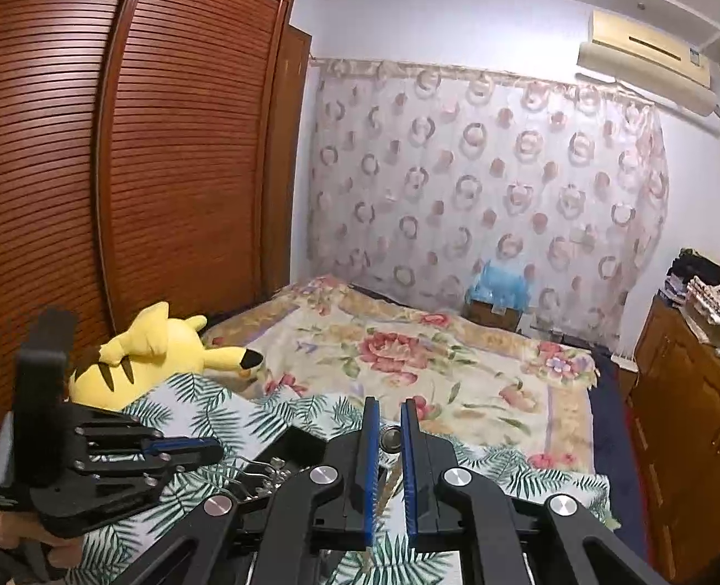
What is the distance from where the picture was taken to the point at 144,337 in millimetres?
685

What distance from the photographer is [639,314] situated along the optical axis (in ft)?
5.125

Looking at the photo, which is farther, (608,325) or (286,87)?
(286,87)

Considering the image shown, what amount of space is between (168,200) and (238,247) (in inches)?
16.27

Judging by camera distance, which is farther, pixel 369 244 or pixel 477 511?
pixel 369 244

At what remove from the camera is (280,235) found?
2.338 m

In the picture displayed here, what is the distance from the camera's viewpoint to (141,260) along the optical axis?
0.914m

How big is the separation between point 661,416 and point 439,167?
1.864m

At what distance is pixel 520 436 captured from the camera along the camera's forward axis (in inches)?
31.44

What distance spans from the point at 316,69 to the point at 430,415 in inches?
91.67

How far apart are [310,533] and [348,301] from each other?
1448 mm

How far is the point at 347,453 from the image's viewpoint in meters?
0.089

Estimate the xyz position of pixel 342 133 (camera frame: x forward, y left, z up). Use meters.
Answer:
(2.112, 0.136, 1.066)

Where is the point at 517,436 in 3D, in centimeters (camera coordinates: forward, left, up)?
(79.8, -42.9, -38.8)

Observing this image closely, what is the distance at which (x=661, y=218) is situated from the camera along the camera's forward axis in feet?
4.417

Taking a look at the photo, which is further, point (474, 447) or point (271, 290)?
point (271, 290)

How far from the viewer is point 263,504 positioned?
0.225 ft
